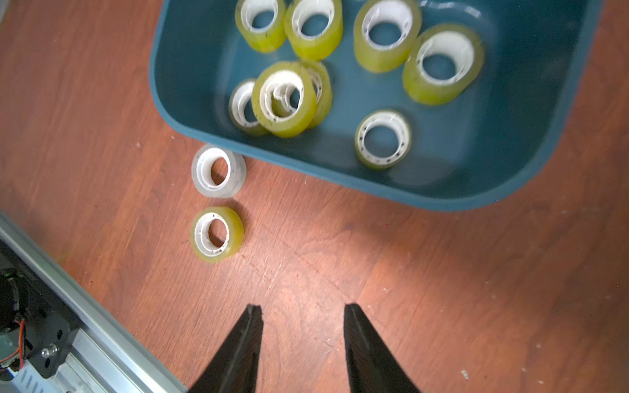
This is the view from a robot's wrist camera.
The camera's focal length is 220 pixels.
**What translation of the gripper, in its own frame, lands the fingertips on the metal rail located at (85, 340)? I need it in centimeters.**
The fingertips will meet the metal rail located at (85, 340) after a gripper-frame move of 24.9 centimeters to the left, 15.8 centimeters down and 8.7 centimeters forward.

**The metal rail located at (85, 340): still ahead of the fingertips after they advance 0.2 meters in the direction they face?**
no

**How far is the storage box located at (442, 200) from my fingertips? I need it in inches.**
3.3 inches in a straight line.

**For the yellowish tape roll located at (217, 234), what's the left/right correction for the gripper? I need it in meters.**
It comes to 0.089 meters to the left.

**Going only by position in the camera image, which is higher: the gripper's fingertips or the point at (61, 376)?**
In the camera image, the gripper's fingertips appear higher than the point at (61, 376).

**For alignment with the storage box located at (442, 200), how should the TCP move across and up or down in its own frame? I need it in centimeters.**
It's 6.7 centimeters to the right and 3.6 centimeters up in the gripper's frame.

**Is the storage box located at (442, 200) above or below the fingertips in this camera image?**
In the camera image, the storage box located at (442, 200) is above the fingertips.

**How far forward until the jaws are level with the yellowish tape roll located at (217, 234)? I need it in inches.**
Roughly 4.4 inches ahead of the tips.

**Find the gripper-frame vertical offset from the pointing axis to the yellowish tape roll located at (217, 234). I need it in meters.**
You'd move 0.041 meters down.

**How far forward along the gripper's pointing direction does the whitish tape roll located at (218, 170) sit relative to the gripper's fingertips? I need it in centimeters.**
Still 14.1 centimeters.

